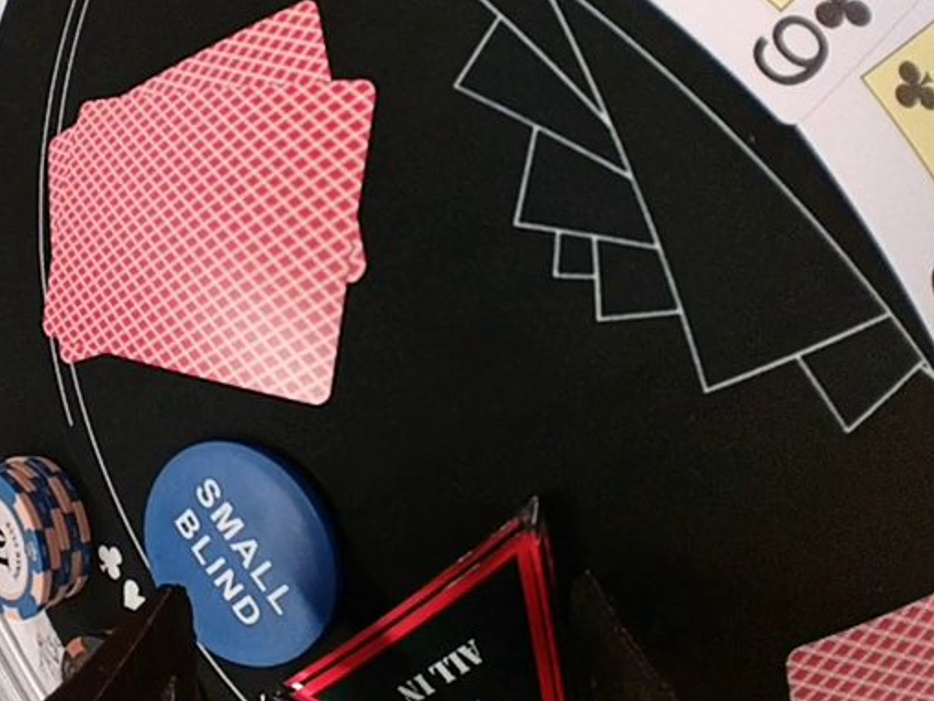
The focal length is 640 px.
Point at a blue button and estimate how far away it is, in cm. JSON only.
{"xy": [238, 532], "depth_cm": 11.9}
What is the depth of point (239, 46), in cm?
13.3
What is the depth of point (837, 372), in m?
0.082
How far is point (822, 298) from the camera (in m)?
0.084
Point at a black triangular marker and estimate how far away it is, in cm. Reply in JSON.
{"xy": [458, 665], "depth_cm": 9.6}
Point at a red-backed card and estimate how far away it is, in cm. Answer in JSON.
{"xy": [205, 265], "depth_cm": 13.1}
